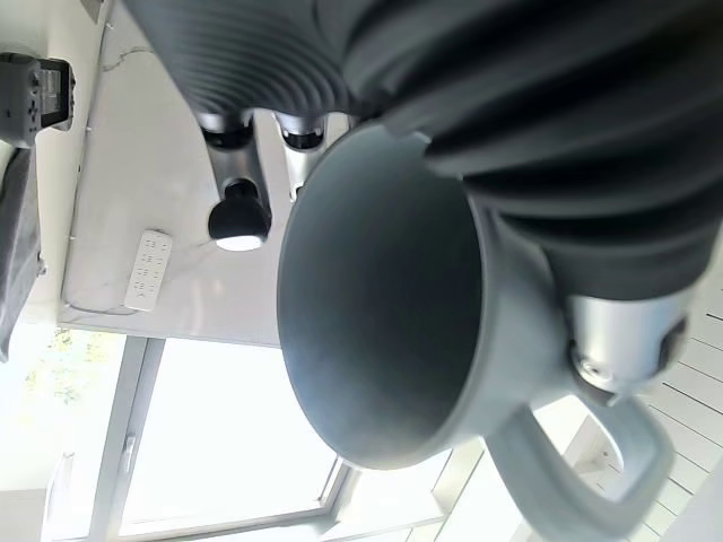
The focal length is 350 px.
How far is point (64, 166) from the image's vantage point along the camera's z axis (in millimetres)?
665

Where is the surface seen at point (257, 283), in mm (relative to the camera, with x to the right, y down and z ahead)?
(-333, -12, 1043)

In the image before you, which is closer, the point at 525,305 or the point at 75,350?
the point at 525,305

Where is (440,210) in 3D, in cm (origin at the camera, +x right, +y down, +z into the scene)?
(2.4, -2.6, 11.9)

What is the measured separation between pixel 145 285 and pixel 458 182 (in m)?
0.99

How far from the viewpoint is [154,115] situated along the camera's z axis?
79.0cm

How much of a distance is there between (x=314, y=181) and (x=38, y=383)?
1.47m

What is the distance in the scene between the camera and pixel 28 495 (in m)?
0.61

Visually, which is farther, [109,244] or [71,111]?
[109,244]

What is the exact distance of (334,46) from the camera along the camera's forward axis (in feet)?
0.21

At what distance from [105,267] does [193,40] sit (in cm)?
99.4

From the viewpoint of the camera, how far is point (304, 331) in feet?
0.41

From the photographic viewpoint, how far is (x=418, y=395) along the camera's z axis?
0.11 m

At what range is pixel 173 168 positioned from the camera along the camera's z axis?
84.5 centimetres

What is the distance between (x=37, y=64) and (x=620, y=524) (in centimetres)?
56.7

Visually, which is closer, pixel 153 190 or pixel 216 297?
pixel 153 190

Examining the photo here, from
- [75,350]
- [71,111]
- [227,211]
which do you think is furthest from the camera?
[75,350]

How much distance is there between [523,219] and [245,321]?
109.4 centimetres

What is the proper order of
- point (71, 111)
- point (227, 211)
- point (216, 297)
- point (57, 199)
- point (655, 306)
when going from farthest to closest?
point (216, 297)
point (57, 199)
point (71, 111)
point (227, 211)
point (655, 306)

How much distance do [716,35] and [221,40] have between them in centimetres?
7.8

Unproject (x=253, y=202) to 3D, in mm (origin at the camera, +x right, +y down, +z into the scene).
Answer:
(-41, -30, 124)

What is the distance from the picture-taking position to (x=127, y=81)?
2.455ft

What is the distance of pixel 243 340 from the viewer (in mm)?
1096
